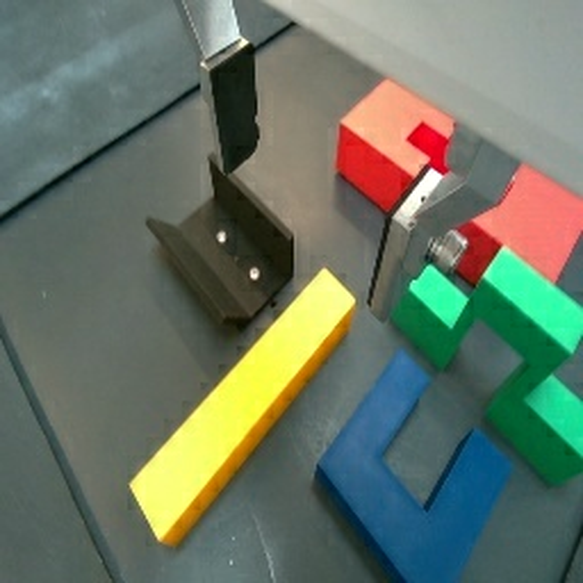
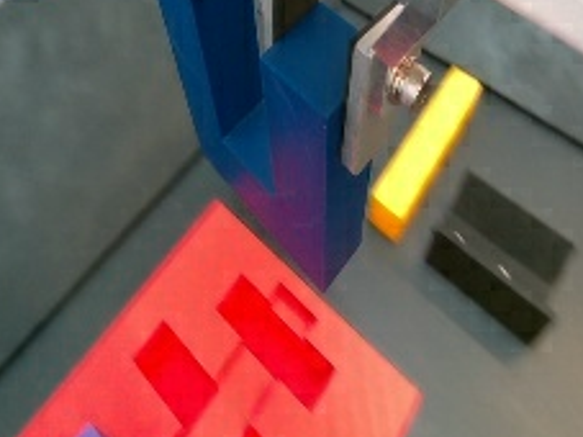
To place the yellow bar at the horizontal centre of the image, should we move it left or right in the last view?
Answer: left
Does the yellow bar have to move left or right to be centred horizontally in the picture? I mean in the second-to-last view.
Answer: right
